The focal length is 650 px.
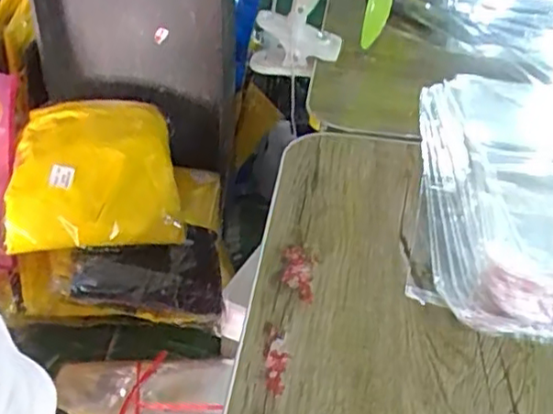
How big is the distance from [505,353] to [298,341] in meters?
0.17

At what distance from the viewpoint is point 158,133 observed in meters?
1.01

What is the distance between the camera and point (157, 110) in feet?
3.42

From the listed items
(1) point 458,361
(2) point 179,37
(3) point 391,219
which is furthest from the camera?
(2) point 179,37

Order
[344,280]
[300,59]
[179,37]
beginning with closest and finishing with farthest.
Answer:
[344,280], [300,59], [179,37]

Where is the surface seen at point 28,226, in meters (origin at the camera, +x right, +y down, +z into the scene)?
(-0.333, 0.027, 0.889)

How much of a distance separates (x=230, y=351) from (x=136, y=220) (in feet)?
0.83

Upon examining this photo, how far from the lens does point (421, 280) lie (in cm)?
57.8

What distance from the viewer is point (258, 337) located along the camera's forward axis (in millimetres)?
523

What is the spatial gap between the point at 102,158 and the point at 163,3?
0.26m

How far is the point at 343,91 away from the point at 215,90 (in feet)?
0.94

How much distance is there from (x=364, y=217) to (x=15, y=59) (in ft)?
2.68

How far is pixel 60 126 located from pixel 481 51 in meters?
0.68

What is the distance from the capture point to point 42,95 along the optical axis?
3.902ft

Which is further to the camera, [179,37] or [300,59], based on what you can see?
[179,37]

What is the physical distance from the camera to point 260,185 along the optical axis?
134.4 centimetres

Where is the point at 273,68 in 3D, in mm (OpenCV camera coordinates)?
(-4, -201, 940)

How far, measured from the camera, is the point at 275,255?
1.970 feet

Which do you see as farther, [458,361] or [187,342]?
[187,342]

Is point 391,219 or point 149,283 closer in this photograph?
point 391,219

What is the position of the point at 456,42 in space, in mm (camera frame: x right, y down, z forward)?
(290, -266, 1043)

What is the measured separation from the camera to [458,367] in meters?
0.51

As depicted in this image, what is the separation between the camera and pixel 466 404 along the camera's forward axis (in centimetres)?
48.3
